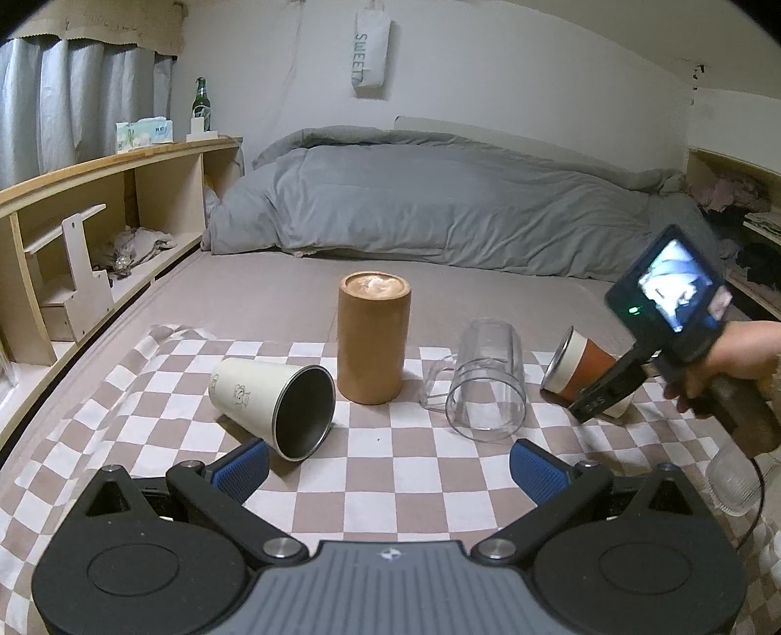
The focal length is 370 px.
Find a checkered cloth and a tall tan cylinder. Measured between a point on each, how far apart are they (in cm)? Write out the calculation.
Checkered cloth: pixel (390, 469), depth ≈ 30.8 cm
Tall tan cylinder: pixel (373, 336), depth ≈ 33.8 cm
Difference in the image plane ≈ 11.7 cm
Depth difference = 33.8 - 30.8 = 3.0 cm
Distance = √(difference in the image plane² + depth difference²) = √(11.7² + 3.0²) = 12.1 cm
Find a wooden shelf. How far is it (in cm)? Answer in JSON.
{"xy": [98, 234], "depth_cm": 70.1}
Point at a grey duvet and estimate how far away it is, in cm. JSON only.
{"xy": [440, 209], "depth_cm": 94.1}
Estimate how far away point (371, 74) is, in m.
0.937
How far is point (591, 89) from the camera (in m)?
1.004
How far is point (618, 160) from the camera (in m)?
1.168
